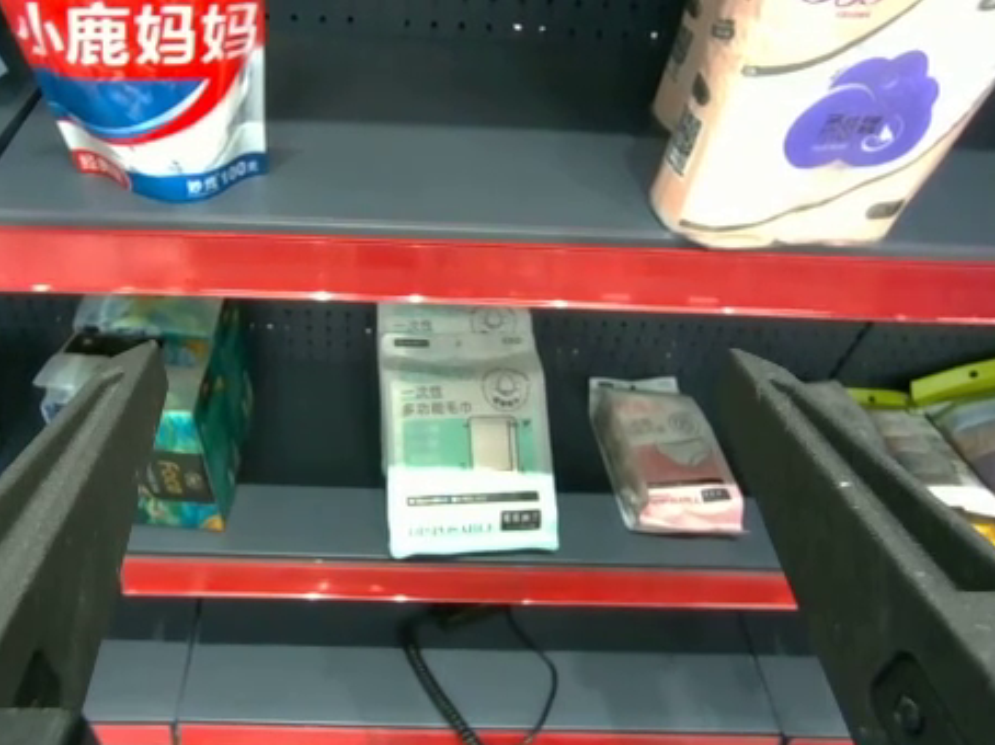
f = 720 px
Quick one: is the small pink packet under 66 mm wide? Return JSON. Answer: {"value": false}
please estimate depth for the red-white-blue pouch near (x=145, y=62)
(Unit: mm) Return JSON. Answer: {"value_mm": 391}
